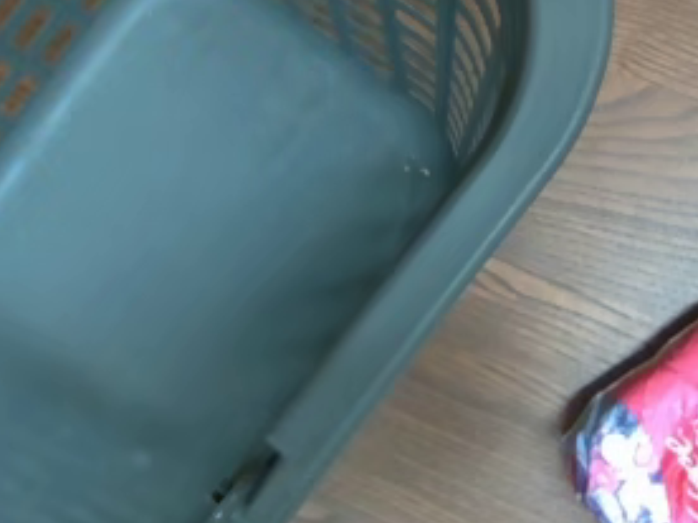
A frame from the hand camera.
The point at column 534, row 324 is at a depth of 0.45 m.
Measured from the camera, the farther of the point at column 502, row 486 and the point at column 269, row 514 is the point at column 502, row 486.
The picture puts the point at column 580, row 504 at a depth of 0.44 m.
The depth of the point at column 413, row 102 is 0.43 m.
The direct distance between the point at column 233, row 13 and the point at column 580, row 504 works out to 0.33 m.
